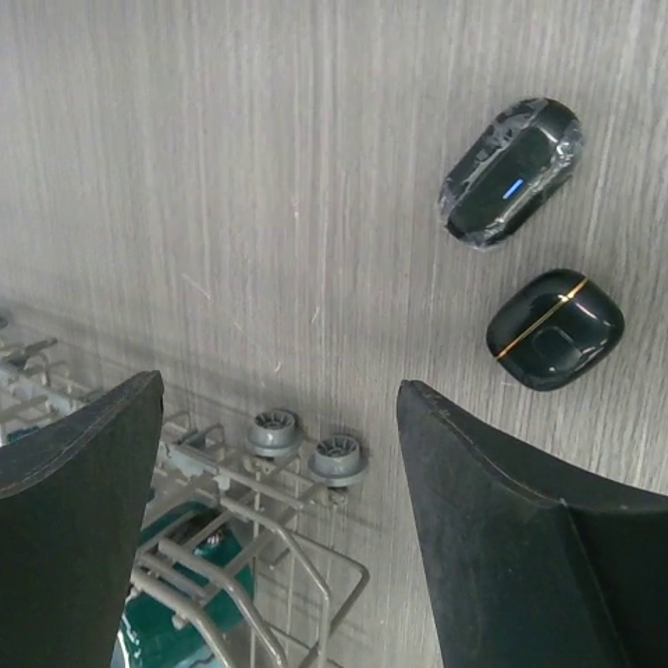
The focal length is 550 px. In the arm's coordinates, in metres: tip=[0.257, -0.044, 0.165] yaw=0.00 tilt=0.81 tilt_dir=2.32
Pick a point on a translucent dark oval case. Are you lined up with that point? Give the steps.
Translucent dark oval case: pixel (560, 323)
Where the gripper would land, going straight down: (463, 294)
Error right in the image ≈ 0.048 m
Error up in the image ≈ -0.001 m
Image right, in the arm's axes = (cos(yaw), sin(yaw)) = (cos(0.00), sin(0.00)) = (1.000, 0.000)
Image up, in the arm's axes = (-sin(yaw), cos(yaw)) = (0.000, 1.000)
Move = error right * image right + error up * image up = 0.048 * (1.000, 0.000) + (-0.001) * (0.000, 1.000) = (0.048, -0.001) m
New position = tip + move = (0.257, -0.044) + (0.048, -0.001) = (0.305, -0.045) m
Distance to move = sqrt(0.048^2 + (-0.001)^2) = 0.048 m
Lined up (within 0.02 m)? 0.048 >= 0.02, so no
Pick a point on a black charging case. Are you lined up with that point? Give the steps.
Black charging case: pixel (526, 153)
Where the gripper would land, going straight down: (463, 294)
Error right in the image ≈ 0.026 m
Error up in the image ≈ 0.066 m
Image right, in the arm's axes = (cos(yaw), sin(yaw)) = (cos(0.00), sin(0.00)) = (1.000, 0.000)
Image up, in the arm's axes = (-sin(yaw), cos(yaw)) = (0.000, 1.000)
Move = error right * image right + error up * image up = 0.026 * (1.000, 0.000) + 0.066 * (0.000, 1.000) = (0.026, 0.066) m
New position = tip + move = (0.257, -0.044) + (0.026, 0.066) = (0.283, 0.022) m
Distance to move = sqrt(0.026^2 + 0.066^2) = 0.071 m
Lined up (within 0.02 m)? 0.071 >= 0.02, so no
